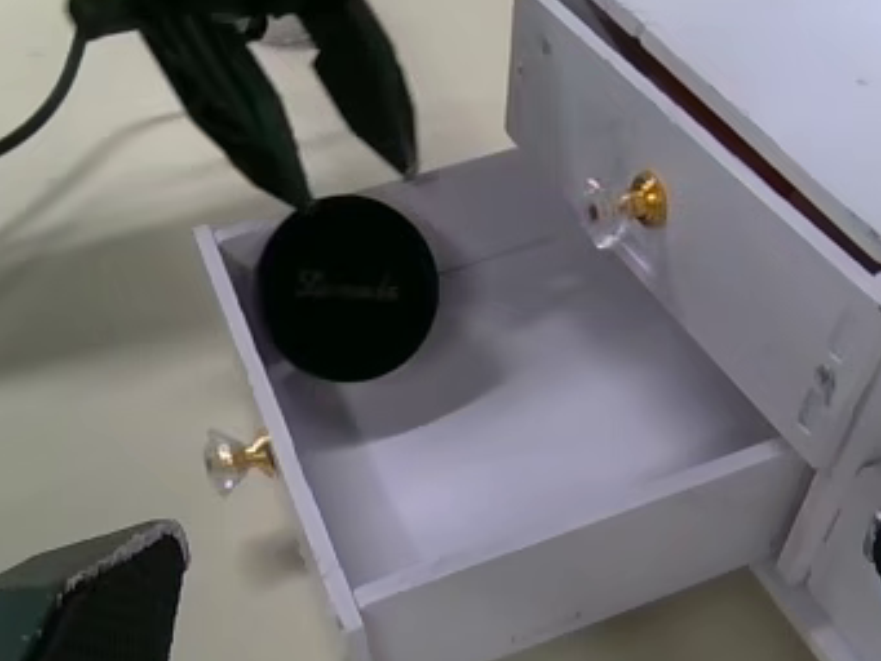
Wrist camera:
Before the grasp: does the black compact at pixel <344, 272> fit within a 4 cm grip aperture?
Nope
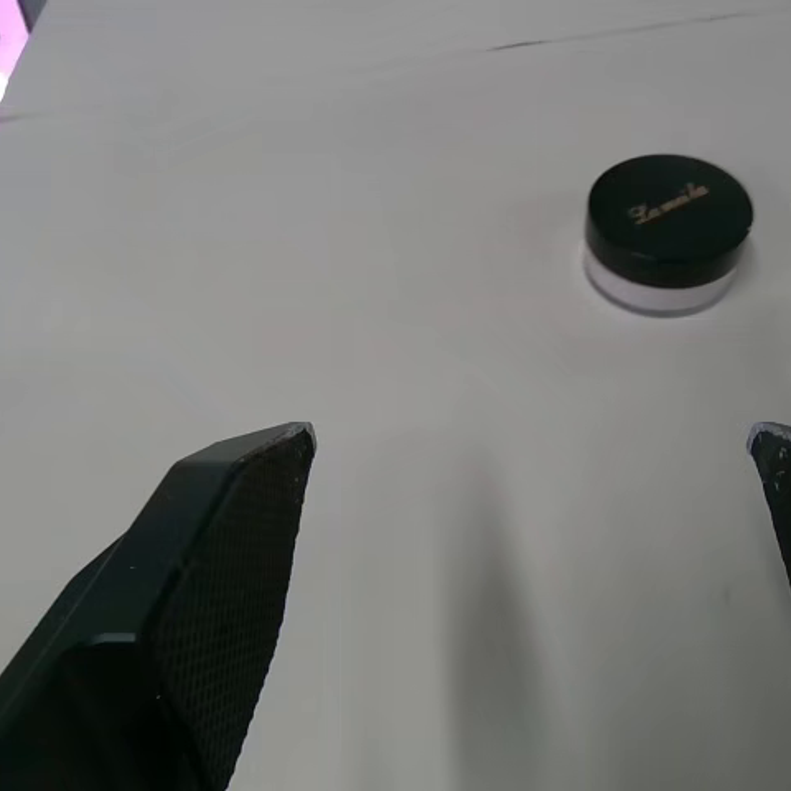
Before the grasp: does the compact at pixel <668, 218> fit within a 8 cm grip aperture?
Yep
